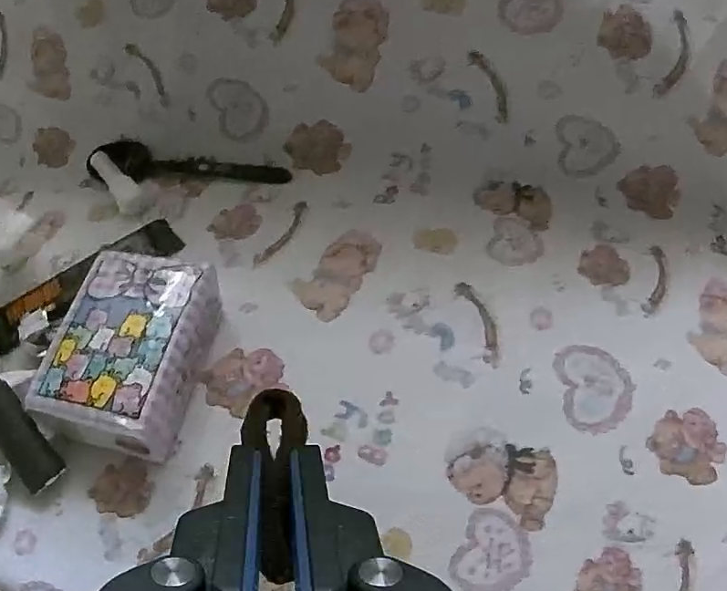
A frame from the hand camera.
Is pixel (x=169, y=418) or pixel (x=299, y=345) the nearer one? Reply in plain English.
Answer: Of pixel (x=169, y=418) and pixel (x=299, y=345), the lower depth value goes to pixel (x=169, y=418).
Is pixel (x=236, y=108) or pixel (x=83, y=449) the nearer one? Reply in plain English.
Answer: Of pixel (x=236, y=108) and pixel (x=83, y=449), the lower depth value goes to pixel (x=83, y=449).
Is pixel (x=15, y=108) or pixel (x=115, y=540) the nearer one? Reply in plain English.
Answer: Of pixel (x=15, y=108) and pixel (x=115, y=540), the lower depth value goes to pixel (x=115, y=540).
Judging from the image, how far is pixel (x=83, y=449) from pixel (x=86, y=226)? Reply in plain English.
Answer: As the crow flies, pixel (x=83, y=449) to pixel (x=86, y=226) is 13.0 cm.
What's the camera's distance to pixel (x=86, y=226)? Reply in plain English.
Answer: Measured from the camera, pixel (x=86, y=226) is 26.6 cm away.
